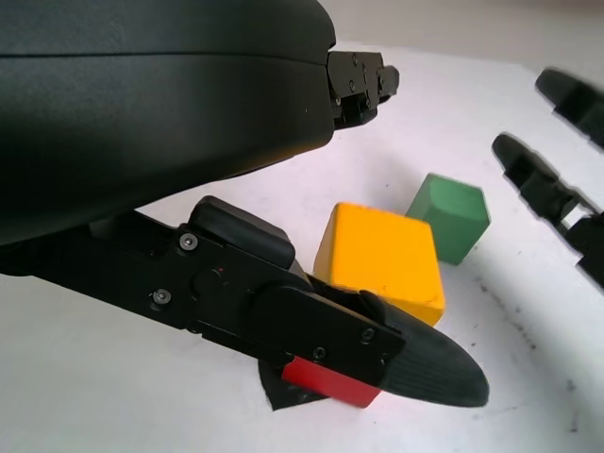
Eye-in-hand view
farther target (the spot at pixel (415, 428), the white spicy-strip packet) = not found
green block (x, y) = (452, 214)
